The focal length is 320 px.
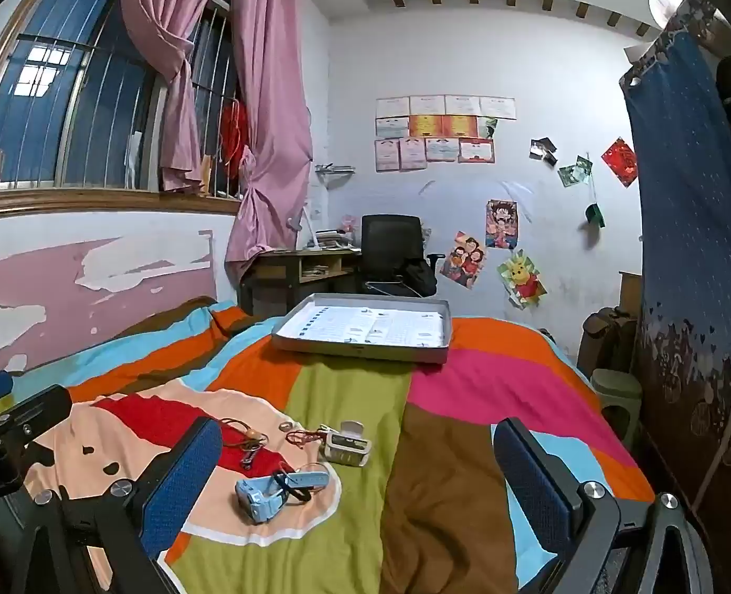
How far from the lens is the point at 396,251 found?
2.27 m

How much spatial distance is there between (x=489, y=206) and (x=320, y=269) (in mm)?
1371

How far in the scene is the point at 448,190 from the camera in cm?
233.5

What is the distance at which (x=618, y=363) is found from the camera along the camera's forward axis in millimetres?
1115

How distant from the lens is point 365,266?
219.4 centimetres

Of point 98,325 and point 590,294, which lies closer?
point 98,325

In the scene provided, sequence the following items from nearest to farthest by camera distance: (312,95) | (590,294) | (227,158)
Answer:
(227,158), (590,294), (312,95)

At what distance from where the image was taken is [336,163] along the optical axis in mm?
2589

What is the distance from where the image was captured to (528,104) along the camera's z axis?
2010 mm

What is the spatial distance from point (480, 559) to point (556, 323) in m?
2.39

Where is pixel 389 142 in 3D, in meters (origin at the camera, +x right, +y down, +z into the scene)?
(0.202, -1.267, 2.425)

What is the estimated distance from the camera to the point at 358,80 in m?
2.42

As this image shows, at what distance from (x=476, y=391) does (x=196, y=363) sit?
0.77 m

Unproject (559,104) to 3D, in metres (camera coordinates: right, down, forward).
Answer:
(1.565, -1.598, 1.918)

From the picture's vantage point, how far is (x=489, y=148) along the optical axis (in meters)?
2.18

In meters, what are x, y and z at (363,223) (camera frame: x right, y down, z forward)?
(-0.014, -0.541, 2.348)

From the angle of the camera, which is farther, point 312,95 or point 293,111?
point 312,95

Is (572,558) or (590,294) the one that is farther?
(590,294)

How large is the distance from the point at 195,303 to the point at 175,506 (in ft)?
4.60

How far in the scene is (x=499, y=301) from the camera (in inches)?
90.68

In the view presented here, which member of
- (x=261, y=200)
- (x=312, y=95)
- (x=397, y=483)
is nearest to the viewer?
(x=397, y=483)

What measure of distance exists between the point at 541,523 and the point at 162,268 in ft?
4.66

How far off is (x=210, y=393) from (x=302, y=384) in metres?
0.18
